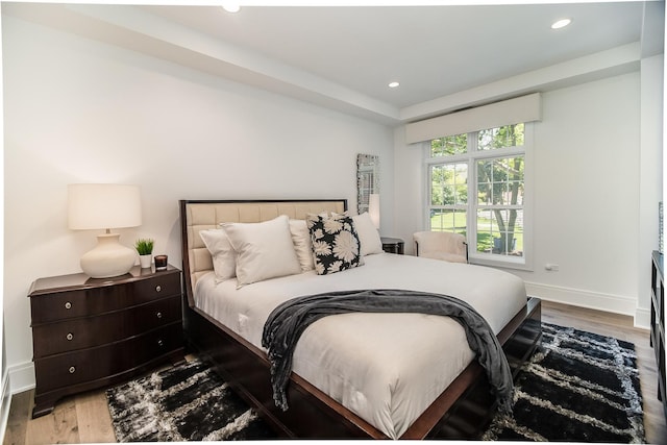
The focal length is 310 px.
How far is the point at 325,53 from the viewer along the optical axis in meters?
2.95

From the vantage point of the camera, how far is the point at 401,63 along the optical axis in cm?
315

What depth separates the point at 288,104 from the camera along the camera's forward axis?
3580mm

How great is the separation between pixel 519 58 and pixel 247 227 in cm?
311

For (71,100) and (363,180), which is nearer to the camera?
(71,100)

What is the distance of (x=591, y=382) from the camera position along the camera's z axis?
6.75 feet

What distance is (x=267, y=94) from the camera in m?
3.39

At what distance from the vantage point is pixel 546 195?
3.72m

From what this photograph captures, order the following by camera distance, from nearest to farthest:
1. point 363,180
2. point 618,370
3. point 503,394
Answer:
point 503,394
point 618,370
point 363,180

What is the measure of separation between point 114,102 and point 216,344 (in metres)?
2.01

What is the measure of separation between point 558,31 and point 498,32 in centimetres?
51

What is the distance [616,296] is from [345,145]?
3512 mm

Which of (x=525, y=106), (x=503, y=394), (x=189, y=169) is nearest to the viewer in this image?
(x=503, y=394)

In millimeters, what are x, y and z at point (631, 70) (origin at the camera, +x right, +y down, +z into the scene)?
(2910, -1488, 3053)

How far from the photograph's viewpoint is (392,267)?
2.72m

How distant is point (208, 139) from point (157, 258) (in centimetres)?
122

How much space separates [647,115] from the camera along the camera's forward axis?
2.85 meters

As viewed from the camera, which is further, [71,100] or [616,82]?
[616,82]

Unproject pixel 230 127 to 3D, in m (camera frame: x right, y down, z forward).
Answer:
(-1.03, -0.95, 3.12)

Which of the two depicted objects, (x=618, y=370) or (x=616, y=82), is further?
(x=616, y=82)

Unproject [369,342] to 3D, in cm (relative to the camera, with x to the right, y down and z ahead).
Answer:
(16, 52, 136)

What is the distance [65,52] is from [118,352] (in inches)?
85.0

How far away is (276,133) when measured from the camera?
3488mm
